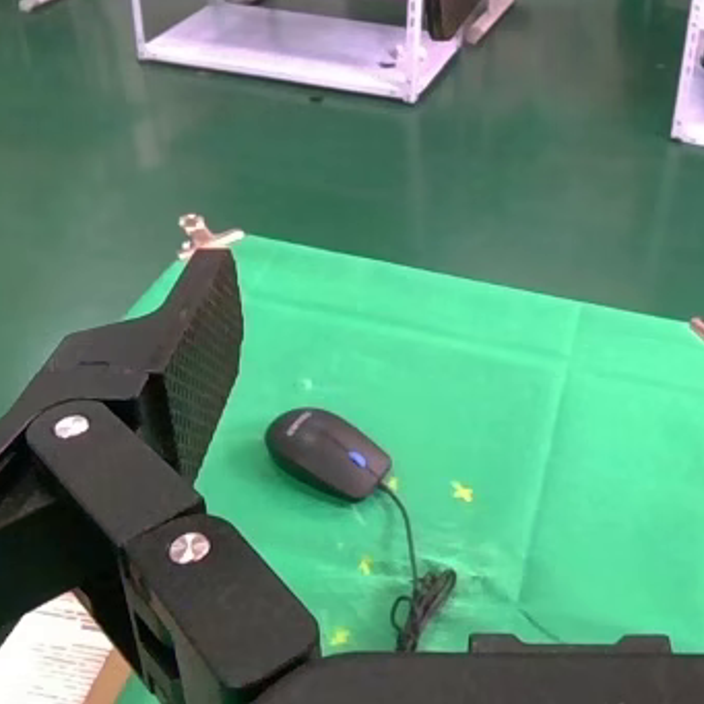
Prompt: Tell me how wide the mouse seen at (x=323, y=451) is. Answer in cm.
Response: ~5.6 centimeters

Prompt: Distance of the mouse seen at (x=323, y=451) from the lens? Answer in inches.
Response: ~27.4 inches

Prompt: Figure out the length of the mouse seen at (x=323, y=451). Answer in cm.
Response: ~9.9 centimeters

